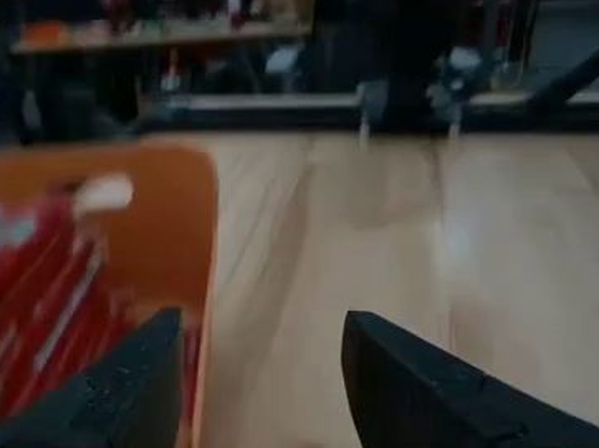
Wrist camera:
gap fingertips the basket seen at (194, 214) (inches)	10
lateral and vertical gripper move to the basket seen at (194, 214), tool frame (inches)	1 left, 2 down
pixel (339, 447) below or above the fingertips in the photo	below
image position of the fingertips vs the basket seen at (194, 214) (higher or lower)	lower
